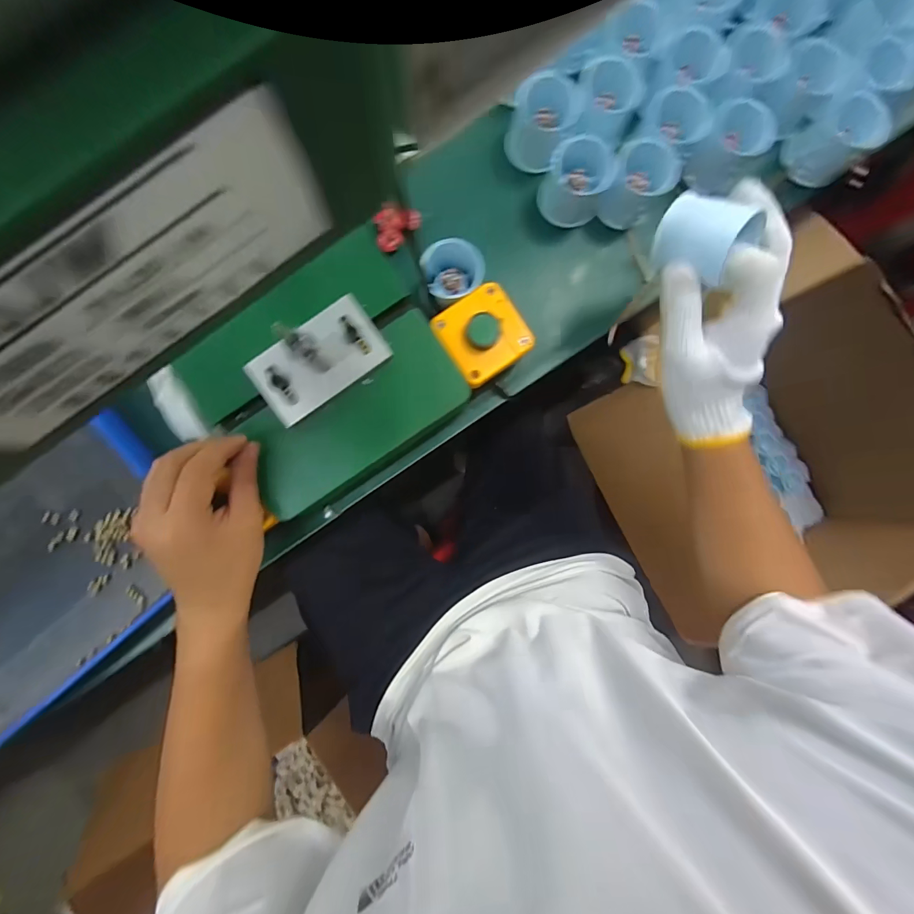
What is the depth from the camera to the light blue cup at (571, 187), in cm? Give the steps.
Edge pixels: (598, 137), (555, 227)
Physical size parallel to the image plane ≈ 9.3 cm
Size in the image = √((598 - 555)² + (227 - 137)²) = 100 px
Focal length ≈ 410 px
Depth = focal length × physical size / size in the image = 410 × 9.3 / 100 = 38.1 cm
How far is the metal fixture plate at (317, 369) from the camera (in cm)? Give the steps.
Edge pixels: (261, 395), (371, 319)
Physical size parallel to the image plane ≈ 10.5 cm
Size in the image = √((371 - 261)² + (395 - 319)²) = 134 px
Depth = focal length × physical size / size in the image = 410 × 10.5 / 134 = 32.1 cm
